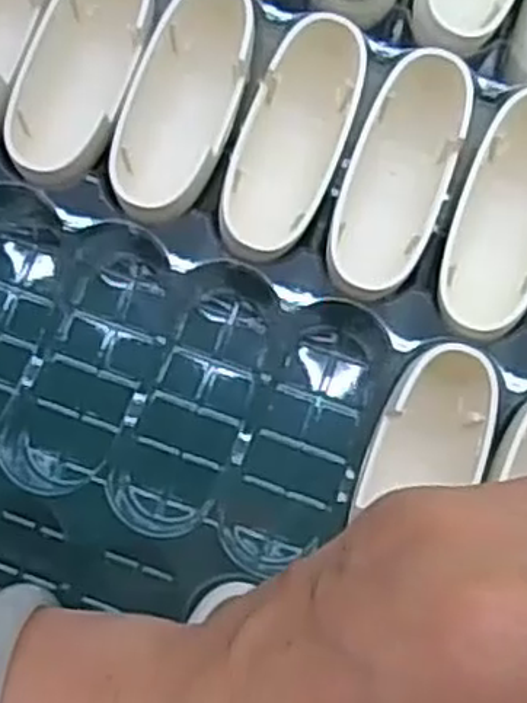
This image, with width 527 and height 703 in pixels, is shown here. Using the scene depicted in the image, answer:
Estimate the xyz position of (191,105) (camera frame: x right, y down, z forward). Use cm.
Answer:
(-2.2, -7.4, 29.0)

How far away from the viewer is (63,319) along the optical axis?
27.5cm

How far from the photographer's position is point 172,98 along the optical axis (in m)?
0.283

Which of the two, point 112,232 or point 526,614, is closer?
point 526,614

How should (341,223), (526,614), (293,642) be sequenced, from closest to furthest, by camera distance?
(526,614) < (293,642) < (341,223)

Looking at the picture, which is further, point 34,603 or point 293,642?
point 34,603

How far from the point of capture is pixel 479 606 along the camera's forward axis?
150 mm

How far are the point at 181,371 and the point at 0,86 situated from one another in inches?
3.64

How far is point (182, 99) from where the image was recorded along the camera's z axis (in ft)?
0.941

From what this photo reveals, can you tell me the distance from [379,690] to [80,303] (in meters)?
0.156

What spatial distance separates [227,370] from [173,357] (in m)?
0.016

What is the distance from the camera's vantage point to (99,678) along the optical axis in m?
0.186

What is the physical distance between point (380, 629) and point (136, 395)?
0.126m

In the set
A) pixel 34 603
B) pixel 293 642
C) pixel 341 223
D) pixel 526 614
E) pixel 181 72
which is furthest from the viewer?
pixel 181 72

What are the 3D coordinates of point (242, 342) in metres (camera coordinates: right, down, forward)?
(-0.006, -0.002, 0.275)

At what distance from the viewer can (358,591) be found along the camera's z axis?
0.554 ft

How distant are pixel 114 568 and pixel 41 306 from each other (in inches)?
3.09

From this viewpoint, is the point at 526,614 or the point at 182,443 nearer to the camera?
the point at 526,614

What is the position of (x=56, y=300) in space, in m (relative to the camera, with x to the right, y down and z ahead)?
(-0.060, -0.015, 0.277)

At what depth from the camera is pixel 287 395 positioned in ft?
0.892

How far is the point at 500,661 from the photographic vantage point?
148mm

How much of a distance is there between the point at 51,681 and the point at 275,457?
0.102 m

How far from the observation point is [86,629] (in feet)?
0.651
